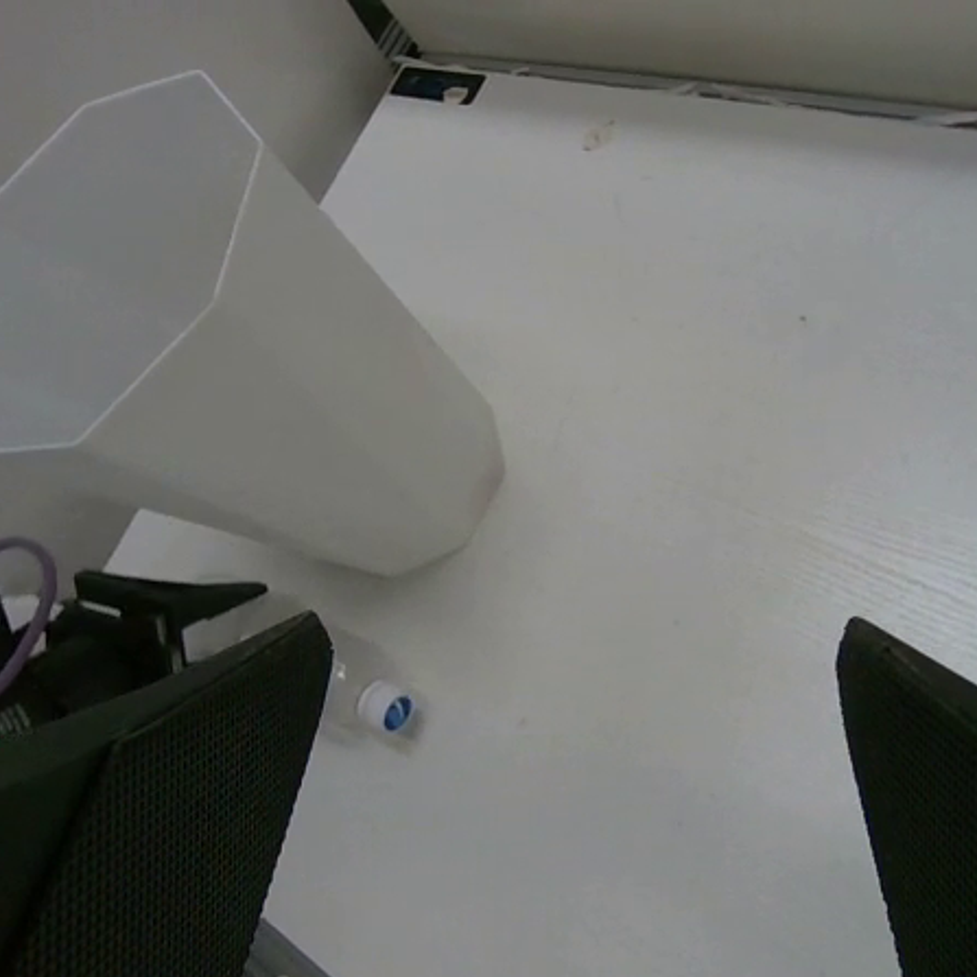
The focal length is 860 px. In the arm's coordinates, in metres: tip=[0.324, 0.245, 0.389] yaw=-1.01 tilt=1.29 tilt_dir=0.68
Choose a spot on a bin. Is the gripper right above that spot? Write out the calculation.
Bin: pixel (245, 394)
Going straight down, the gripper lands at: (861, 804)
Gap right in the picture ≈ -0.236 m
Gap up in the picture ≈ 0.171 m
Picture right, in the arm's axes = (cos(yaw), sin(yaw)) = (cos(-1.01), sin(-1.01)) = (0.532, -0.847)
Picture up, in the arm's axes = (-sin(yaw), cos(yaw)) = (0.847, 0.532)
Move = gap right × picture right + gap up × picture up = -0.236 × (0.532, -0.847) + 0.171 × (0.847, 0.532) = (0.019, 0.291) m
Target = tip + move = (0.324, 0.245) + (0.019, 0.291) = (0.343, 0.536) m
Distance to move = √(0.019² + 0.291²) = 0.292 m
Lined up (within 0.02 m)? 0.292 ≥ 0.02, so no
